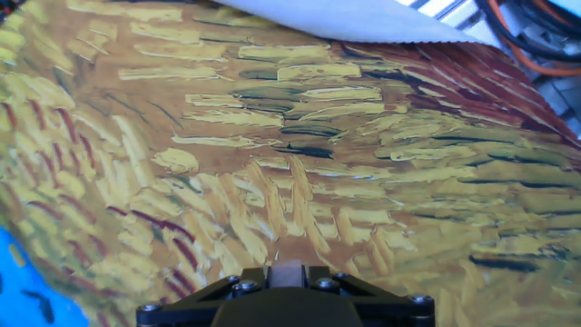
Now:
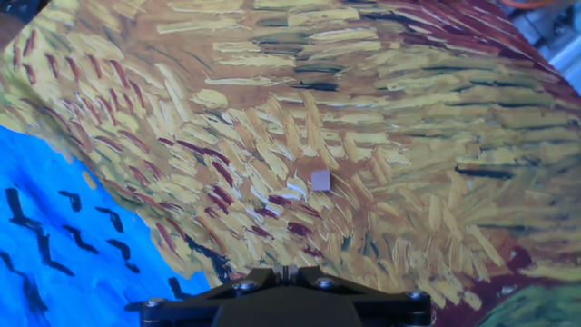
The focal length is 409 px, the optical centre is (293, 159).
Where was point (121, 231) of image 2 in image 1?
[51, 322]
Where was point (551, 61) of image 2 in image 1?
[579, 136]
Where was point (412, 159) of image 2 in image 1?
[419, 244]
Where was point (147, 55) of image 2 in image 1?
[104, 105]
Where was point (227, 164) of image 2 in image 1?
[192, 242]
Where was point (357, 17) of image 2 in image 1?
[358, 74]
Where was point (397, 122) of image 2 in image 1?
[401, 198]
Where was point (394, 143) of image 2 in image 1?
[397, 224]
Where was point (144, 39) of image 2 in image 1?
[102, 86]
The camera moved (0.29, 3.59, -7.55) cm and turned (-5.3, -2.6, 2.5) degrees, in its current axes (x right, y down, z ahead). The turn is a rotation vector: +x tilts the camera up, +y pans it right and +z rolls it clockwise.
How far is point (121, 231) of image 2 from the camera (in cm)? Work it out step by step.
In image 1: (51, 322)
Lens distortion: small
With the camera's turn undone = (51, 322) rotated by (5.3, 2.6, -2.5) degrees = (89, 286)
Parallax in y = 286 - 231 = 55 px
Pixels from centre = 286 - 159 = 127 px
Depth = (focal length × move down - pixels from centre × move ahead) / parallax = (409 × 3.59 - 127 × (-7.55)) / 55 = (1468.31 - (-958.85)) / 55 = 2427.16 / 55 = 44.1 cm
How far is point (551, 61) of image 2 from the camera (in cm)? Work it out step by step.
In image 1: (579, 136)
Lens distortion: small
With the camera's turn undone = (579, 136) rotated by (5.3, 2.6, -2.5) degrees = (609, 83)
Parallax in x = 609 - 551 = 58 px
Pixels from centre = 609 - 293 = 316 px
Depth = (focal length × move right - pixels from centre × move ahead) / parallax = (409 × 0.29 - 316 × (-7.55)) / 58 = (118.61 - (-2385.8)) / 58 = 2504.41 / 58 = 43.2 cm
